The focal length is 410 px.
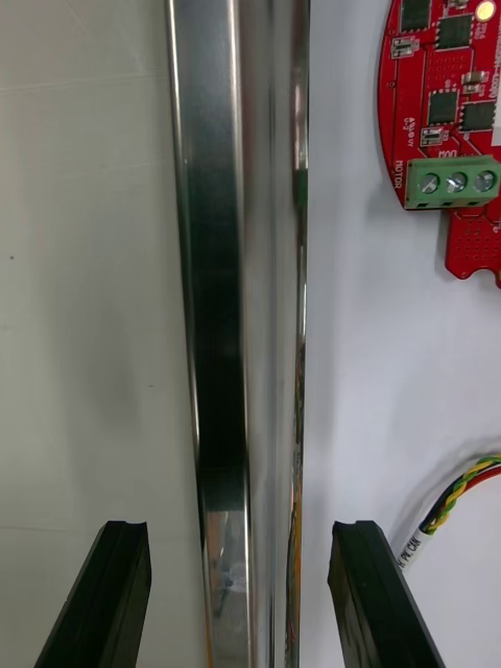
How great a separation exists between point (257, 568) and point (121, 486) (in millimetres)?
53

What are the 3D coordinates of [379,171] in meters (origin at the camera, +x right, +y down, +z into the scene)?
(0.032, -0.037, 0.094)

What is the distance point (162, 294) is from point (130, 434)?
0.147 feet

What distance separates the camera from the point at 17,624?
15.7cm

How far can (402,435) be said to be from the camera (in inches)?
4.56

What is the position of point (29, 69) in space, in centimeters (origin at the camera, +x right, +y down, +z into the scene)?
(-4.9, -6.1, 9.4)

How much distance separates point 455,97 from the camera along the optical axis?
0.085 meters

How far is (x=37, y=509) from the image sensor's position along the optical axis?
0.136m

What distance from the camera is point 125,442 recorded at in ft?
0.408

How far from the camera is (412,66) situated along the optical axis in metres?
0.085

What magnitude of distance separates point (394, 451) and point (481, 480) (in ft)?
0.079

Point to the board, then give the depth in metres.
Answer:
(449, 126), 0.087 metres

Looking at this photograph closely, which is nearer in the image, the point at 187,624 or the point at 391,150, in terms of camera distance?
the point at 391,150

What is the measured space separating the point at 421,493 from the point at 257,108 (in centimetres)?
11.3

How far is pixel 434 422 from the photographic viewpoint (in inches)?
4.48

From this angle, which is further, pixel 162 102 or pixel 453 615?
pixel 453 615

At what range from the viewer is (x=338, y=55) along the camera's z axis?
87 millimetres
